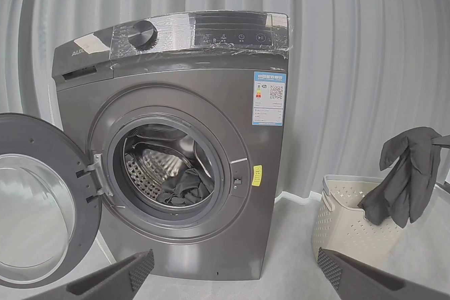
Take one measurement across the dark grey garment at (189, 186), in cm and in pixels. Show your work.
True span: about 19.0 cm
Edges: (160, 202), (208, 177)
Span in the image = sqrt((208 - 160)^2 + (202 - 177)^2) = 54 px
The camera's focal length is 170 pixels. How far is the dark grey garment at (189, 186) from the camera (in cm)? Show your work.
Depth = focal length * true span / span in the image = 170 * 19.0 / 54 = 59.8 cm
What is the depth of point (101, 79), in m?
0.32
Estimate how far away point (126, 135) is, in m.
0.40
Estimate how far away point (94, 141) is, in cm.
39.2
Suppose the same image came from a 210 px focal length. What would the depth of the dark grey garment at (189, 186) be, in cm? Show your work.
Depth = focal length * true span / span in the image = 210 * 19.0 / 54 = 73.9 cm
